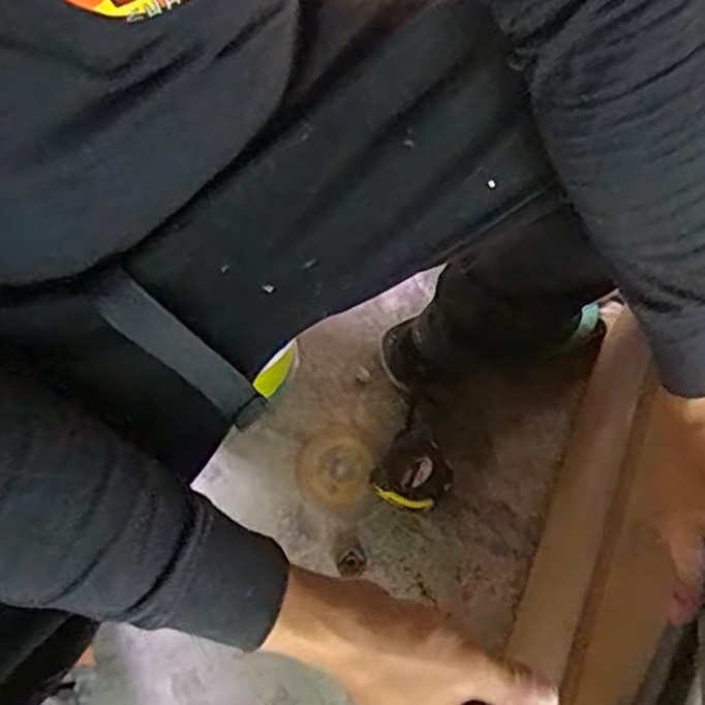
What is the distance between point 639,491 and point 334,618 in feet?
0.748

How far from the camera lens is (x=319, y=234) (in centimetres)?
42.6

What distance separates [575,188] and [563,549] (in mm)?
382

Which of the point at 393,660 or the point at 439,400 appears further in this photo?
the point at 439,400

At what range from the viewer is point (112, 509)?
0.331 metres

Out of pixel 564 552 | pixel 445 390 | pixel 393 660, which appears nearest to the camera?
pixel 393 660

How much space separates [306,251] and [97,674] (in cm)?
46.5

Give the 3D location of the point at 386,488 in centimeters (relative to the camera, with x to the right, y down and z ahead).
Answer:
(3.3, 13.2, 69.1)

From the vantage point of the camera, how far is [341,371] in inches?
30.33

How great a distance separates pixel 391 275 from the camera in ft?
1.535

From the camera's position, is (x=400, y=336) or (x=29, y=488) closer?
(x=29, y=488)

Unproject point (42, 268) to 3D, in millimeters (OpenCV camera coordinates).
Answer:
(-144, -39, 330)

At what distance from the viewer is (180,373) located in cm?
39.3

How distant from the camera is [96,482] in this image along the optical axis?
330mm

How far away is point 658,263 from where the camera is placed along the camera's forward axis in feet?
1.234

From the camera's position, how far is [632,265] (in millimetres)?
386

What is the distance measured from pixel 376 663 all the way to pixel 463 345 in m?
0.373

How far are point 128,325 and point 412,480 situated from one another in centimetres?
39.9

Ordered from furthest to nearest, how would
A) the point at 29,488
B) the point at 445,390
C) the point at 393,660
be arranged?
the point at 445,390
the point at 393,660
the point at 29,488

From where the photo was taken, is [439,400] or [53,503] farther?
[439,400]

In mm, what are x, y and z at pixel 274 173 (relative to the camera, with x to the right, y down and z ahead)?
(-44, -100, 397)

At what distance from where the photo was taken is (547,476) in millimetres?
729

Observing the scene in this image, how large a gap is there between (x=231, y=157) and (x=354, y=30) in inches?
4.18
